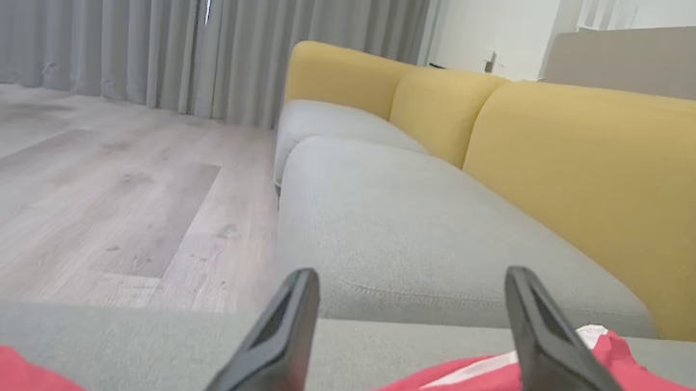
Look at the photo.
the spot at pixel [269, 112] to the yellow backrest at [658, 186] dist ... 9.9 feet.
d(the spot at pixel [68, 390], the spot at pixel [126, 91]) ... 11.6 feet.
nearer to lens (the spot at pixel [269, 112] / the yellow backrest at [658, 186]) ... The yellow backrest at [658, 186].
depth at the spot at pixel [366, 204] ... 2.8 feet.
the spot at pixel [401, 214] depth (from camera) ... 2.6 feet.
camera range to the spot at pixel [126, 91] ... 11.2 feet.
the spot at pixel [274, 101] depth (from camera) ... 11.6 feet.
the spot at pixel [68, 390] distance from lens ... 0.8 feet.
